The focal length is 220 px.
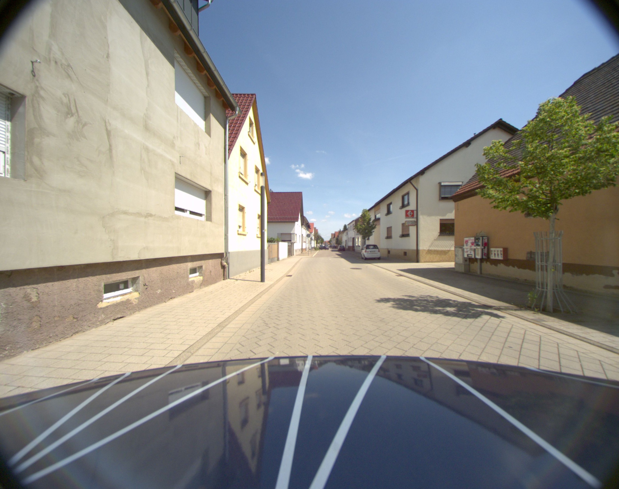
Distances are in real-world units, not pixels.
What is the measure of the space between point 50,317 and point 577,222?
495 inches

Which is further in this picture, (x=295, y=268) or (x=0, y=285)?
(x=295, y=268)

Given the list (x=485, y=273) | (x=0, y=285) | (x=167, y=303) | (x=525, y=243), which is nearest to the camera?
(x=0, y=285)

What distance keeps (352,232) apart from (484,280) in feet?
153

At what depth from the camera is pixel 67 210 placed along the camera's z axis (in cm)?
329

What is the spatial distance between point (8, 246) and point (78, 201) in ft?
3.41

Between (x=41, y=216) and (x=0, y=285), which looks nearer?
(x=0, y=285)

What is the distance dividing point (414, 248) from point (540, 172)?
14.4 meters

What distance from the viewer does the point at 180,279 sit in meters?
6.20

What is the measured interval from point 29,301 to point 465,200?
15.4 metres

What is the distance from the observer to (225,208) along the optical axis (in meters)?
8.52

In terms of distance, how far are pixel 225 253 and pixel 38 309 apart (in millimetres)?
5543

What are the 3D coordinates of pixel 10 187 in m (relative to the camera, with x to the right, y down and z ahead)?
(-3.73, -0.74, 2.70)

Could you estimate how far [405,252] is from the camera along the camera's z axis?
2047cm

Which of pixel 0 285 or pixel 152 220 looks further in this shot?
pixel 152 220

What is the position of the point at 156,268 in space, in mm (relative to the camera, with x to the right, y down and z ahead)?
(-3752, 519, 5281)

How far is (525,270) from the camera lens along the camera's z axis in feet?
27.3

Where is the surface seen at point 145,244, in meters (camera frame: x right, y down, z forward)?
(-3.62, -0.06, 4.76)

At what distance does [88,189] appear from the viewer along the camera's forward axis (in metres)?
3.58

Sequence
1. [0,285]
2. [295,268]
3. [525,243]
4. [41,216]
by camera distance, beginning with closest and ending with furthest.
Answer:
[0,285] → [41,216] → [525,243] → [295,268]

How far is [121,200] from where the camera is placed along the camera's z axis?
4185 mm

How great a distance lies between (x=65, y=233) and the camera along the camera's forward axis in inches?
128

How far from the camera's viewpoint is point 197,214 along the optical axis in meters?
7.16
